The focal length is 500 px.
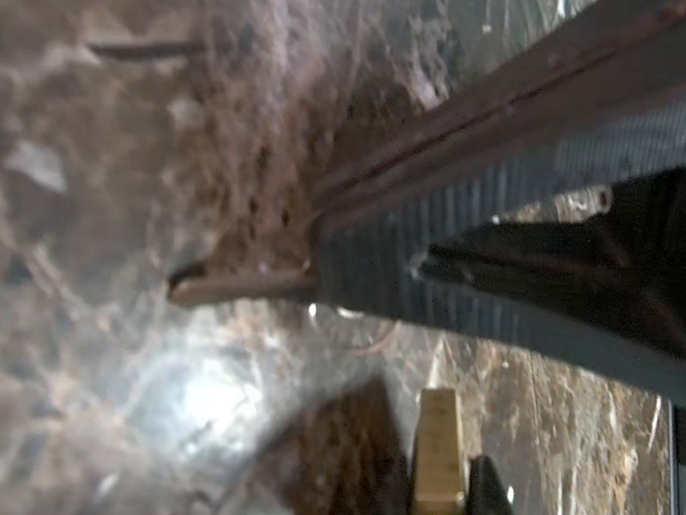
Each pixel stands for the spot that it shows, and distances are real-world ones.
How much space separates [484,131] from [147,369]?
0.183 feet

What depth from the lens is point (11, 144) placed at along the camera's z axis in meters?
0.07

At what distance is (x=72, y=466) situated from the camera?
2.87 inches

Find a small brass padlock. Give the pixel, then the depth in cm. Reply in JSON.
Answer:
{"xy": [438, 436], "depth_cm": 9.0}

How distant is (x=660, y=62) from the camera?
0.06 metres

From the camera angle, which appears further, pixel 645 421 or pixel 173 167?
pixel 645 421

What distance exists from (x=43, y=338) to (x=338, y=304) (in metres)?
0.04

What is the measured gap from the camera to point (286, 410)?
0.09 meters

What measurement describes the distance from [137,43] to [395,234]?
4.5 cm

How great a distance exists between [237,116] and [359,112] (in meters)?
0.03

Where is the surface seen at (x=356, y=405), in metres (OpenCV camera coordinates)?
(0.004, 0.026, 0.102)

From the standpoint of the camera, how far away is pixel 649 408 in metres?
0.21

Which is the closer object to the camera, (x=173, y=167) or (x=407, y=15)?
(x=173, y=167)

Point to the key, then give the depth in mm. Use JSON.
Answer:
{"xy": [240, 282], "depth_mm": 82}

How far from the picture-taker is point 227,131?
85 mm

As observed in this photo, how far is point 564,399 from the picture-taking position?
6.31 inches

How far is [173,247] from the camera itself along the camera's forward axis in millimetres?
80

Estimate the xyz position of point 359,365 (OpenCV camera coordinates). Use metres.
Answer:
(0.004, 0.019, 0.103)

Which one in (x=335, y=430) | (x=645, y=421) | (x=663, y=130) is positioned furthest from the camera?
(x=645, y=421)
